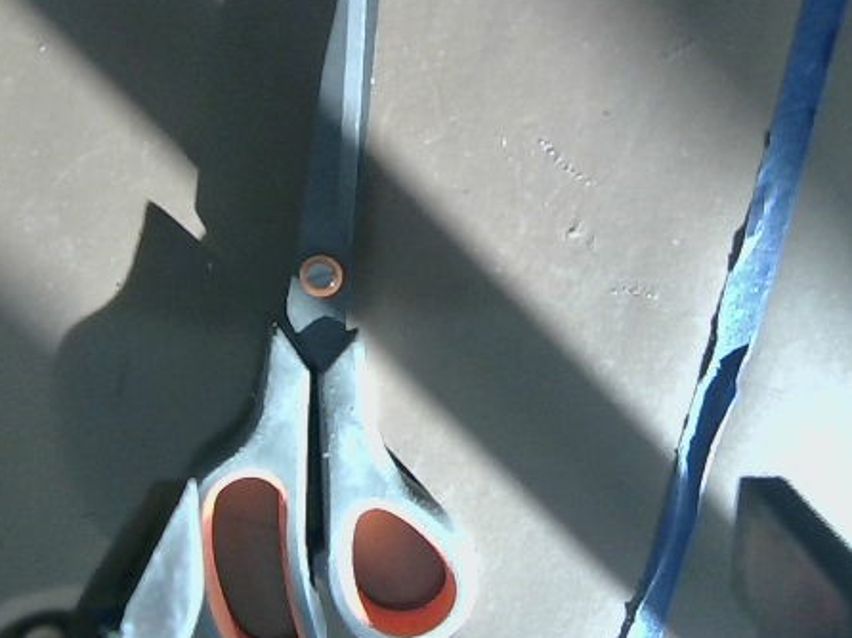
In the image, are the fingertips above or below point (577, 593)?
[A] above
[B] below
[A]

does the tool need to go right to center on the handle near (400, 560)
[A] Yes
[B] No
[B]

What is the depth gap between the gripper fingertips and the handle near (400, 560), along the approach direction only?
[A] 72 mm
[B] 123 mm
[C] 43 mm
[A]

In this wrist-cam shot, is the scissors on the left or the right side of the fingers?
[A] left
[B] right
[A]

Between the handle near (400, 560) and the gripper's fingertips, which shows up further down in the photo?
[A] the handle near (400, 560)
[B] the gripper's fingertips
[A]

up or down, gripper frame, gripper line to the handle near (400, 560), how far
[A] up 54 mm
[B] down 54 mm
[B]

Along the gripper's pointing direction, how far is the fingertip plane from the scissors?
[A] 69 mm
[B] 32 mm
[A]

